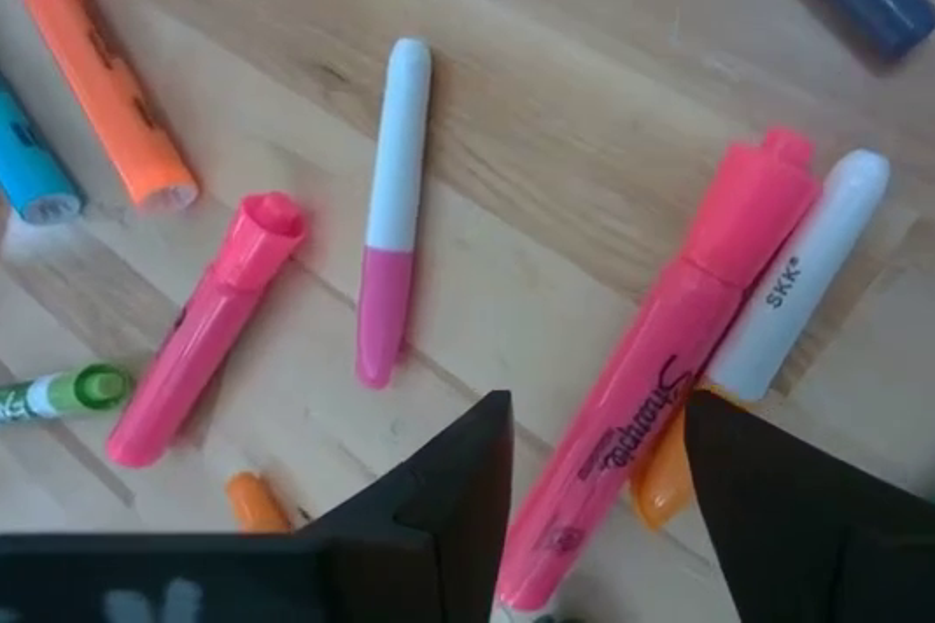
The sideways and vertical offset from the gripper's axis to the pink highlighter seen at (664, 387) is 0.6 inches to the right and 0.0 inches up.
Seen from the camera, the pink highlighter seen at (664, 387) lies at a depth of 4.6 inches.
